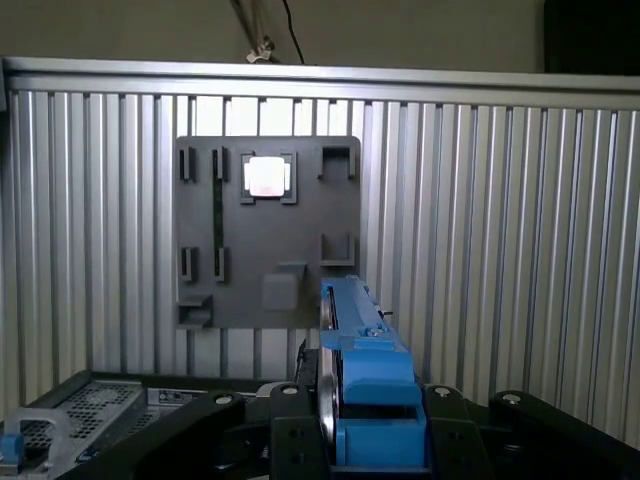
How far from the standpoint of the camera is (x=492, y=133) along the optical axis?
0.449 m

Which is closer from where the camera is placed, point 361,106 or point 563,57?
point 361,106

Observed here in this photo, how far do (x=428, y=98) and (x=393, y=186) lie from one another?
10.7cm

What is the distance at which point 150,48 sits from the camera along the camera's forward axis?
1.257m

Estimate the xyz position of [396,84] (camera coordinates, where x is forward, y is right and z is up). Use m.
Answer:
(0.444, 0.087, 0.181)

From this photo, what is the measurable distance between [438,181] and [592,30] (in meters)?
1.111

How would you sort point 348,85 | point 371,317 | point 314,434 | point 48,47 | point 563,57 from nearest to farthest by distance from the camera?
point 314,434 → point 371,317 → point 348,85 → point 563,57 → point 48,47

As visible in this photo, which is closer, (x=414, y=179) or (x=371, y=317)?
(x=371, y=317)

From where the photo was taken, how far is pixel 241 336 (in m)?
0.455

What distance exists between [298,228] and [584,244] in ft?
1.086

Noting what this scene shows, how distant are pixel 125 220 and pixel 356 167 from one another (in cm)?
26.7

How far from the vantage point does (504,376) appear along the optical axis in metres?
0.459

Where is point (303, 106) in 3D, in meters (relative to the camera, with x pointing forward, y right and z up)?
(0.442, -0.018, 0.156)

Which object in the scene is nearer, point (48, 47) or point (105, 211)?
point (105, 211)

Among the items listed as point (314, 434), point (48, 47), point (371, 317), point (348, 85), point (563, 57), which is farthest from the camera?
point (48, 47)

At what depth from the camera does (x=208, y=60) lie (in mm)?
1258

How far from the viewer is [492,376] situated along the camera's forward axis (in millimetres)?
458

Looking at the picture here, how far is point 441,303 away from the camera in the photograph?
45.3 centimetres

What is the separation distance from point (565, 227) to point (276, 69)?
375mm

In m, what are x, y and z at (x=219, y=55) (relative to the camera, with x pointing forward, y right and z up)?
(1.253, -0.318, 0.606)

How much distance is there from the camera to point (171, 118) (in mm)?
441

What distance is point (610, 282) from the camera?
0.456 meters

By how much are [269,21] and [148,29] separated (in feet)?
1.281
